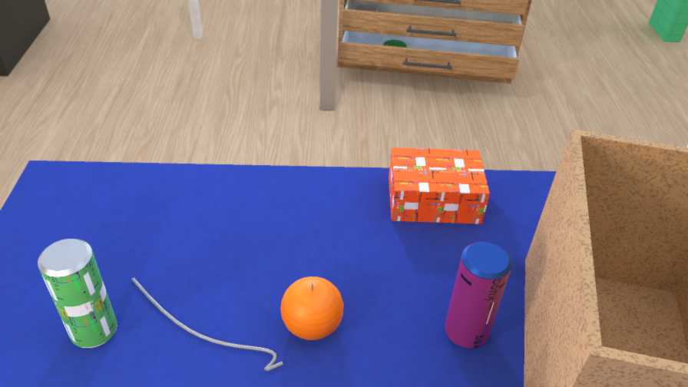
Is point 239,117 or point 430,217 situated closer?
point 430,217

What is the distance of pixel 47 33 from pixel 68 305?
218.2 cm

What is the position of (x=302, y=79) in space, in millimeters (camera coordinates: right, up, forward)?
(-156, 425, 2297)

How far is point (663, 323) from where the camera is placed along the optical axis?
762 millimetres

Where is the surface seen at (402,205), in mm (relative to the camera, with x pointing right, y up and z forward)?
(82, -17, 862)

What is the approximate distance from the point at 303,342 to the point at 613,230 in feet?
1.315

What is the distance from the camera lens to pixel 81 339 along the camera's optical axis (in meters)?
0.693

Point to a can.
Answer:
(477, 294)

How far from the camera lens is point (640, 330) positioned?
753mm

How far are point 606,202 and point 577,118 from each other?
1.553 metres

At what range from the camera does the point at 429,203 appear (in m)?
0.858

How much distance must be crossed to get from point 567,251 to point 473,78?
182.0cm

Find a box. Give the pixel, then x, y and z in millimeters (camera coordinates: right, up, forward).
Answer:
(437, 186), at (129, 10, 852)

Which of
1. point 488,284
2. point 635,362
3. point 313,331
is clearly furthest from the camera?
point 313,331

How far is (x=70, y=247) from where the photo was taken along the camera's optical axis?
64.5 centimetres

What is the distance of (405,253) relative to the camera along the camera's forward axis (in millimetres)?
837

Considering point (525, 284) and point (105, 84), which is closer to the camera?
point (525, 284)

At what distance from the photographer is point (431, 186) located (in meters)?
0.852

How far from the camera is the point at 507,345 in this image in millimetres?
734
